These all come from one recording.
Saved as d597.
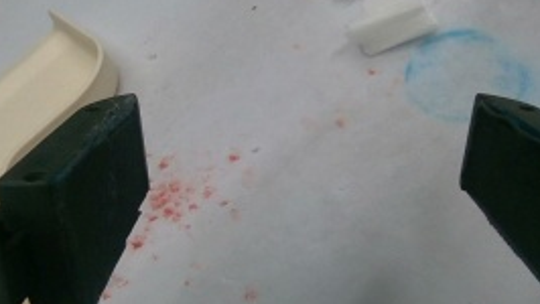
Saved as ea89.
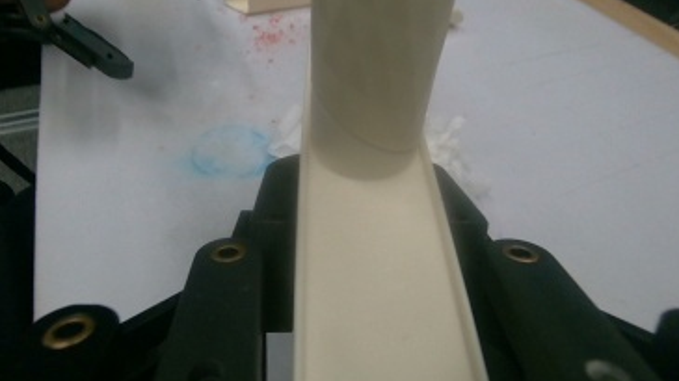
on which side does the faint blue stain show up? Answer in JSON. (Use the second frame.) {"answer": "left"}
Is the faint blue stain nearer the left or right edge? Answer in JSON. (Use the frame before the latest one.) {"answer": "right"}
